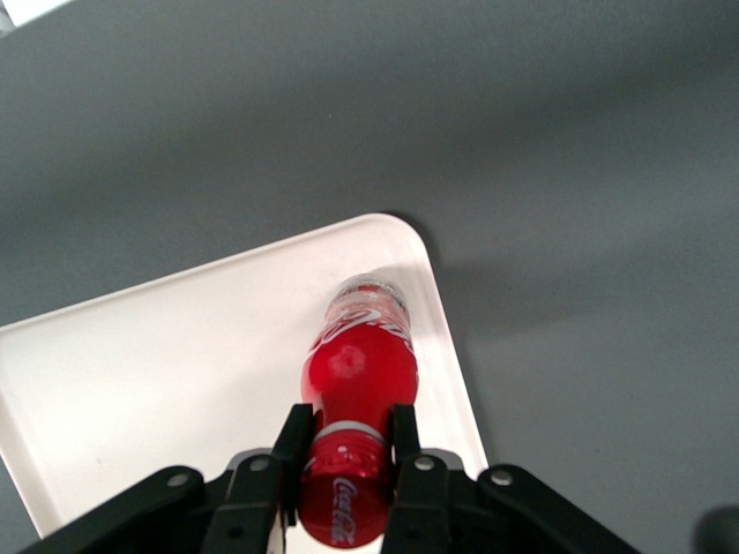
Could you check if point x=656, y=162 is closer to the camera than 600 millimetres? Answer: Yep.
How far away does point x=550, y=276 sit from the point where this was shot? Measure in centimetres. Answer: Roughly 29.8 centimetres.
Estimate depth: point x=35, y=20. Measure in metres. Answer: Roughly 0.299 metres.
